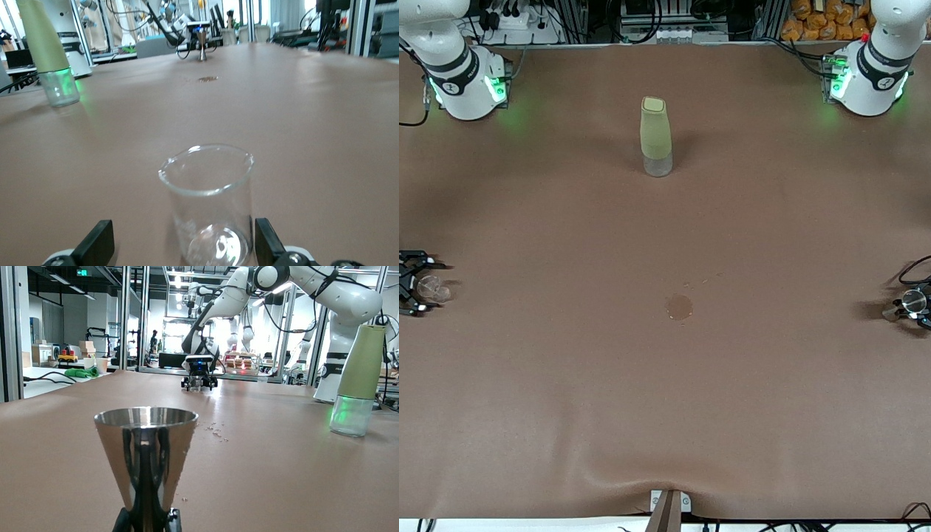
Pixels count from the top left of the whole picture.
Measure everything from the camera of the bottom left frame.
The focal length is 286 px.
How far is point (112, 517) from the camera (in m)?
0.26
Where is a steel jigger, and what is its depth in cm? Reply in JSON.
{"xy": [146, 452], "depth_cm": 11.1}
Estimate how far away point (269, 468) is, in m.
0.41
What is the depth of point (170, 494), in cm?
12.5
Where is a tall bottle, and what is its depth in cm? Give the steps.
Location: (359, 365)
Edge pixels: (346, 435), (371, 325)
Size in the image = sqrt((371 - 346)^2 + (435 - 325)^2) = 113 px
Physical size: about 23.0 cm
Depth = focal length * physical size / size in the image = 286 * 23.0 / 113 = 58.2 cm
